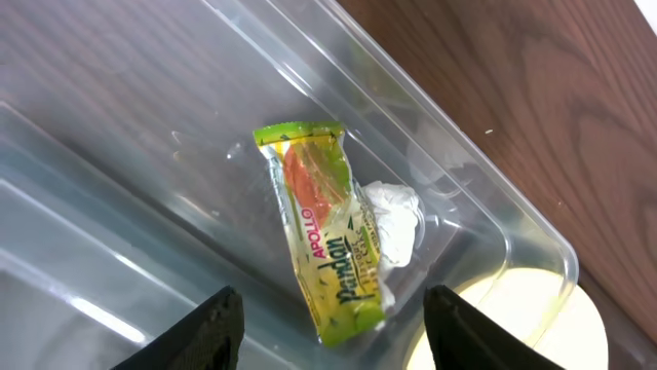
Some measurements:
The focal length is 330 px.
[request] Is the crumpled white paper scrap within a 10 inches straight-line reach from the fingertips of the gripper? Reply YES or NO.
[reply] YES.
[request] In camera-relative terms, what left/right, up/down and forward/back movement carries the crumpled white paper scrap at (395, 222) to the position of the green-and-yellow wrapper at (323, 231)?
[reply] Left by 1.8 inches, then down by 0.2 inches, then back by 0.4 inches.
